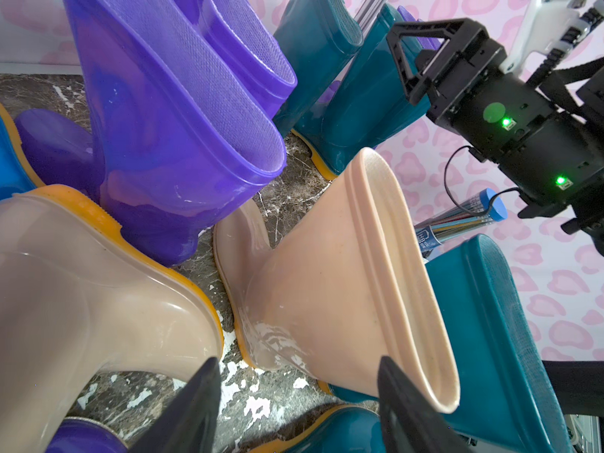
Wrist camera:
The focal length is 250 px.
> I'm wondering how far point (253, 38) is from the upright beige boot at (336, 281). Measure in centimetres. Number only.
18.3
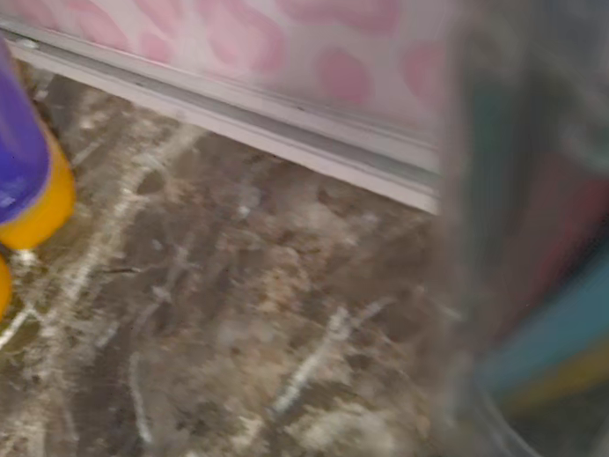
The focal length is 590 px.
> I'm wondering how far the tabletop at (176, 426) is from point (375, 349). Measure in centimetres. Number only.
8.5
